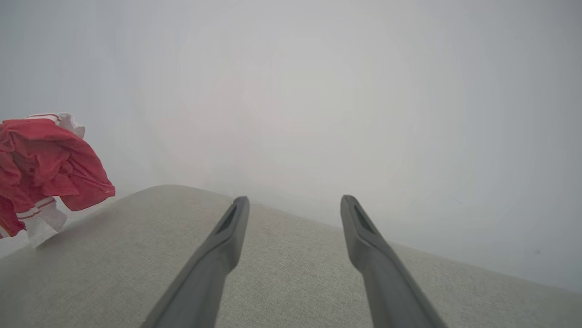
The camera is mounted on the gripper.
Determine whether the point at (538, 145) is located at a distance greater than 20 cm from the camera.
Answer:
yes
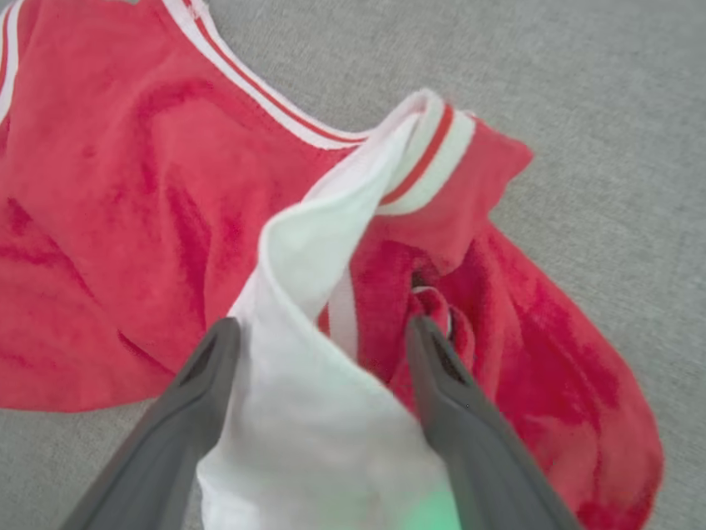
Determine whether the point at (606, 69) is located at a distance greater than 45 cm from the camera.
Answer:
no
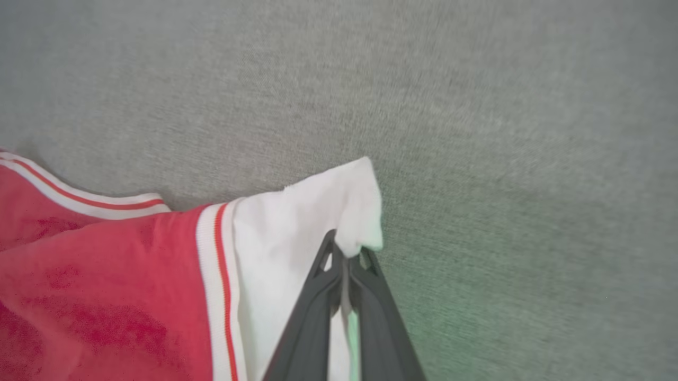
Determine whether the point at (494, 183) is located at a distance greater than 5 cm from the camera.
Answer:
yes
